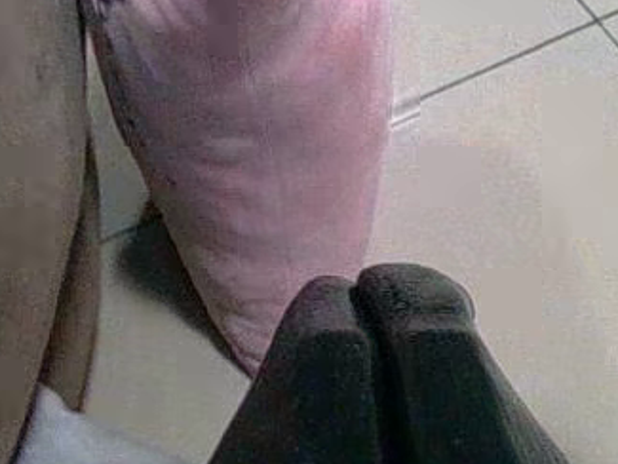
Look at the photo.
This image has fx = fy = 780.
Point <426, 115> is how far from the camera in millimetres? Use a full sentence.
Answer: In this image, the depth of point <426, 115> is roughly 633 mm.
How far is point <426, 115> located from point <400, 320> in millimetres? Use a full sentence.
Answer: The real-world distance between point <426, 115> and point <400, 320> is approximately 571 mm.
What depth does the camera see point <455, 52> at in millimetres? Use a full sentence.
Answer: Measured from the camera, point <455, 52> is 666 mm away.
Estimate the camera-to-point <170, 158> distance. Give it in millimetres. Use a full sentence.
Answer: From the viewpoint of this photo, point <170, 158> is 320 mm away.
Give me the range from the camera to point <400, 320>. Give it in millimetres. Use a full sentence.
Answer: Looking through the camera, point <400, 320> is about 78 mm away.
